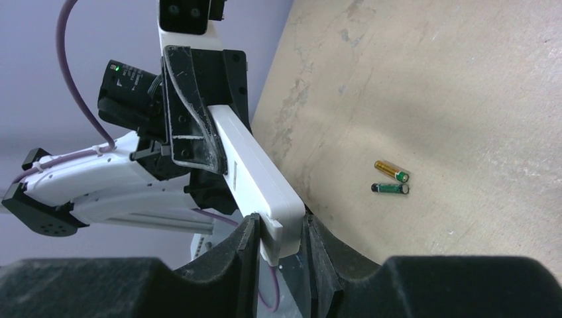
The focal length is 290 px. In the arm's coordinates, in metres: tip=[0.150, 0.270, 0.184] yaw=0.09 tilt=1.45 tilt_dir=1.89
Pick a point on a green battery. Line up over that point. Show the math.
Green battery: at (381, 188)
Going straight down, the gripper lands at: (476, 247)
Gap right in the picture ≈ -0.072 m
Gap up in the picture ≈ 0.075 m
Picture right, in the arm's axes = (cos(yaw), sin(yaw)) = (cos(0.09), sin(0.09)) = (0.996, 0.090)
Picture up, in the arm's axes = (-sin(yaw), cos(yaw)) = (-0.090, 0.996)
Move = gap right · picture right + gap up · picture up = -0.072 · (0.996, 0.090) + 0.075 · (-0.090, 0.996) = (-0.078, 0.068) m
Goal = tip + move = (0.150, 0.270) + (-0.078, 0.068) = (0.072, 0.338) m
Distance to move = √((-0.078)² + 0.068²) = 0.103 m
Lined up already (within 0.02 m)? 0.103 ≥ 0.02, so no
